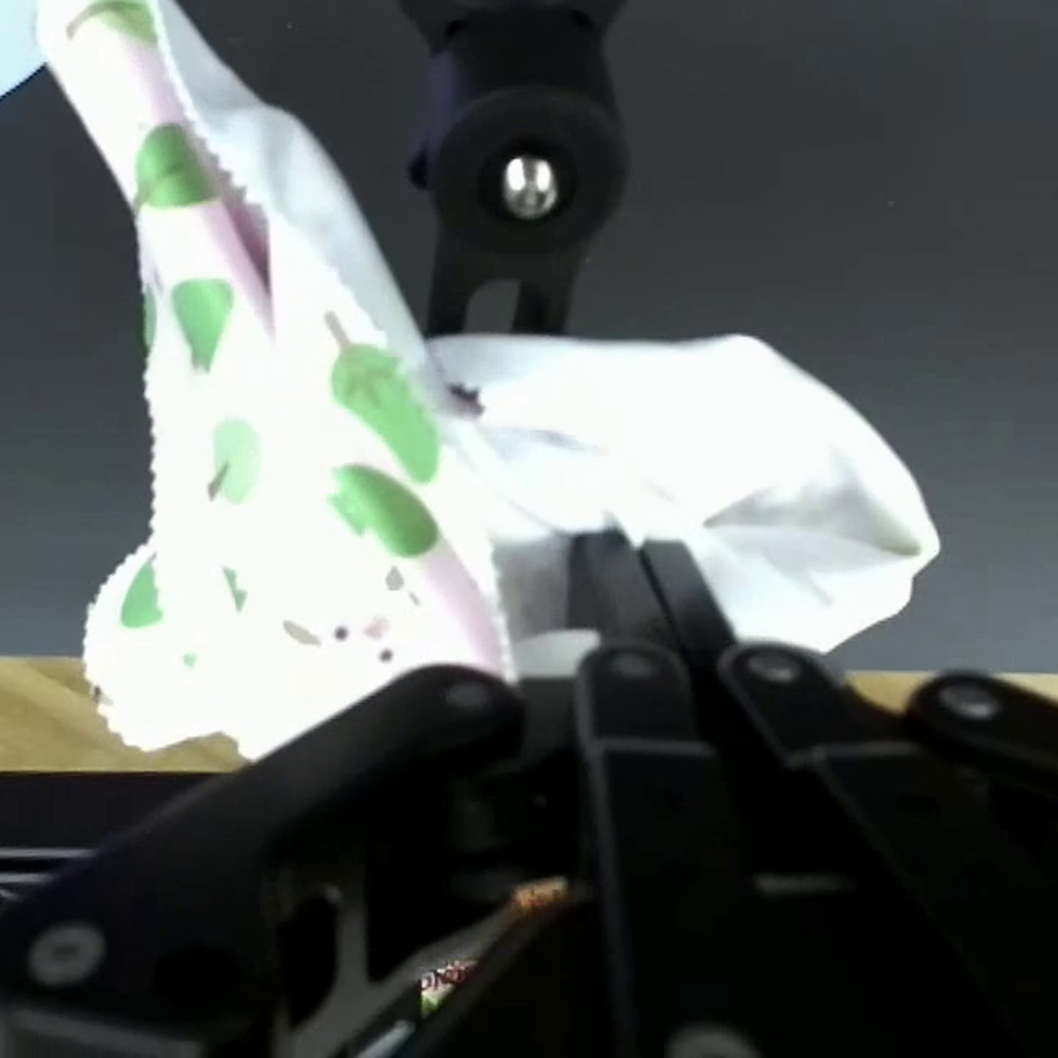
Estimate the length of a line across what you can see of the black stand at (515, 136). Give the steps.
Actual size ≈ 2.5 cm
Endpoints: (422, 142), (623, 130)
Size in the image = √((623 − 422)² + (142 − 130)²) = 201 px
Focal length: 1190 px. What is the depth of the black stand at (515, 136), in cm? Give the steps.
Distance = focal length × actual size ÷ size in the image = 1190 × 2.5 ÷ 201 = 14.8 cm
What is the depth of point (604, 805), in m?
0.096
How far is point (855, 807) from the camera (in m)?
0.097
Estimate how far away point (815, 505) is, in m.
0.175
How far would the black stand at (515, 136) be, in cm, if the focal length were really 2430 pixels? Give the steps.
Distance = focal length × actual size ÷ size in the image = 2430 × 2.5 ÷ 201 = 30.2 cm
